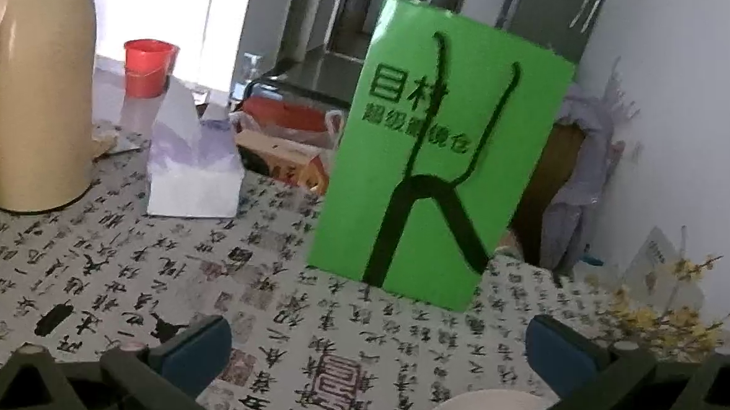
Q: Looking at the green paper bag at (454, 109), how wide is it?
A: 17.4 centimeters
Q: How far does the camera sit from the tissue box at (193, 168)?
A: 45.7 centimeters
